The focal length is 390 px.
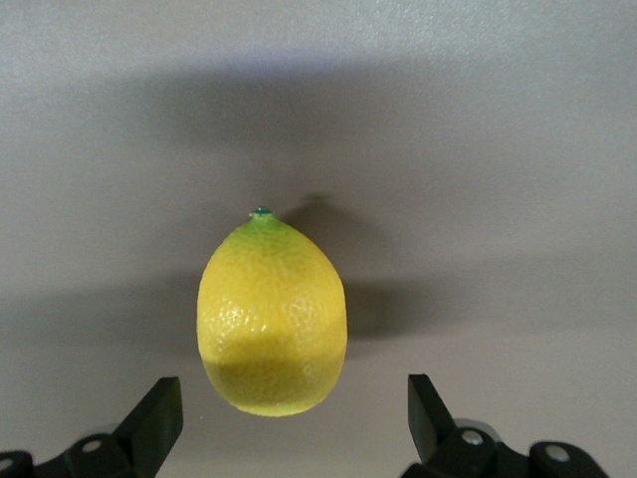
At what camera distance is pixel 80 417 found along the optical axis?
254 mm

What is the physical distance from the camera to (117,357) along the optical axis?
22.8 cm

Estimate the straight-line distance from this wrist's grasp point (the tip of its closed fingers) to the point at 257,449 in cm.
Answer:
12.4

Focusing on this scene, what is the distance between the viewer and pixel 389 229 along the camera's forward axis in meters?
0.180

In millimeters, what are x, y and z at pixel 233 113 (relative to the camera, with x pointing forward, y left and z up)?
(163, 37, 54)

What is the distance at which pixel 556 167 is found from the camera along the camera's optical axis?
162mm

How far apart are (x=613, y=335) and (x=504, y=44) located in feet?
0.510

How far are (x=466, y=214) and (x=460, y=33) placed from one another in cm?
7.4

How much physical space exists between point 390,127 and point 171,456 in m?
0.258

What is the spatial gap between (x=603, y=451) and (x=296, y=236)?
9.21 inches

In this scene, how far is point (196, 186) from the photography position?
17.8 cm

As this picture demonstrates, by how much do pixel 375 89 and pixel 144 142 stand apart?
10.3 cm

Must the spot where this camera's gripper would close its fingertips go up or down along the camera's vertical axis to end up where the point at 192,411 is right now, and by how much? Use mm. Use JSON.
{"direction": "down", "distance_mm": 49}

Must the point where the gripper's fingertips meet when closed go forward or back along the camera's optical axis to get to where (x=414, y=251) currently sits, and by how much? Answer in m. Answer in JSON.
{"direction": "forward", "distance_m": 0.020}

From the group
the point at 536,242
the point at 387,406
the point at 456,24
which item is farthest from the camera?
the point at 387,406

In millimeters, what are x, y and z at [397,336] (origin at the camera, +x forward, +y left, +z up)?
(206, -41, -51)

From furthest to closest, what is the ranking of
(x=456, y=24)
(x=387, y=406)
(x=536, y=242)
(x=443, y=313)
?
1. (x=387, y=406)
2. (x=443, y=313)
3. (x=536, y=242)
4. (x=456, y=24)

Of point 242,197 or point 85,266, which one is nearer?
point 242,197

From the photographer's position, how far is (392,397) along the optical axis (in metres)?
0.225

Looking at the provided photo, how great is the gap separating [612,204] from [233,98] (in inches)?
6.69

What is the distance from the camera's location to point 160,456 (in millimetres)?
129

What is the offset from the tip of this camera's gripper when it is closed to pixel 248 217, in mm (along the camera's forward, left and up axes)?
(19, 24, 71)

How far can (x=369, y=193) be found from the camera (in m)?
0.173

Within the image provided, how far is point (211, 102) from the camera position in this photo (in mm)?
161

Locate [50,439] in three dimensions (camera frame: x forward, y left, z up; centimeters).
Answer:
(26.6, 18.8, -13.9)

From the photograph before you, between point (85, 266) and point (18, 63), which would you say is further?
point (85, 266)
